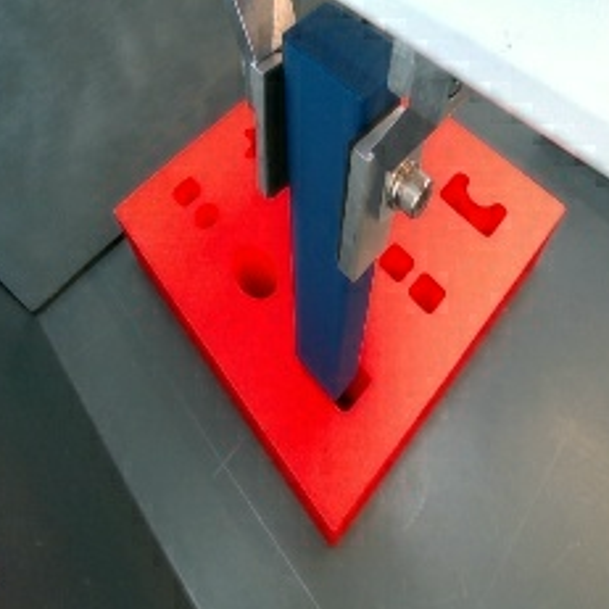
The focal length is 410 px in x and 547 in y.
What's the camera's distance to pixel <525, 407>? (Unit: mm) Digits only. 284
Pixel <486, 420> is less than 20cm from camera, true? No
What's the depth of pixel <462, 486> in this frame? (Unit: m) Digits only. 0.265
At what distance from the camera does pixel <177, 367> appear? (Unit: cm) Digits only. 30.4
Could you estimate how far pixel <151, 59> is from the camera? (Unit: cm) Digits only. 34.8
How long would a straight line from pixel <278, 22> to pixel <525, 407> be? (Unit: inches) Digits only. 9.9
